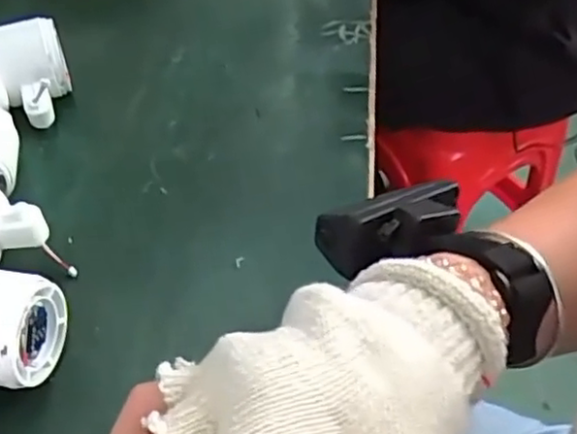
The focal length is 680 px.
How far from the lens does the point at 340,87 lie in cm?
52.6

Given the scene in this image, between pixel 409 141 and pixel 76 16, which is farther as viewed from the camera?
pixel 409 141

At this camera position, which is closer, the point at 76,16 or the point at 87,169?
the point at 87,169

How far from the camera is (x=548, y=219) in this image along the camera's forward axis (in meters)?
0.325

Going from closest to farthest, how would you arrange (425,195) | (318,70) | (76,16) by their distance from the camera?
(425,195)
(318,70)
(76,16)

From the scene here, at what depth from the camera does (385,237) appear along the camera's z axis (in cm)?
30.4

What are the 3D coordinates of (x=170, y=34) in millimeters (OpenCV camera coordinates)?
(-119, -181, 676)

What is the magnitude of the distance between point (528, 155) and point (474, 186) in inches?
3.47

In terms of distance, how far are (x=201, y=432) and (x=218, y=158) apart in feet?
0.928

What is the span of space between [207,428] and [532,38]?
0.726 m

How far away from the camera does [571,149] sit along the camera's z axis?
1.184 metres

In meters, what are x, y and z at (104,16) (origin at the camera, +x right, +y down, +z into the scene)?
(-0.180, -0.195, 0.652)

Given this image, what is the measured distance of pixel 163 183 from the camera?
46.6 cm

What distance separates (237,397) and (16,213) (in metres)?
0.227

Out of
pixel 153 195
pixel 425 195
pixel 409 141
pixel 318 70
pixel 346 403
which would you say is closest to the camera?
pixel 346 403

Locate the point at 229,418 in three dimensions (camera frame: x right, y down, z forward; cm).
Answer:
(-2.0, 6.7, 21.9)

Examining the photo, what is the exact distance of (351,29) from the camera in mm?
588

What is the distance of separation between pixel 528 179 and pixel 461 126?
1.430ft

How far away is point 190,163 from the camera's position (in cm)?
48.0

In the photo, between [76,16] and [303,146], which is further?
[76,16]

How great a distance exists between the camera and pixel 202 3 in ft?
2.132

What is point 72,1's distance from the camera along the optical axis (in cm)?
65.4
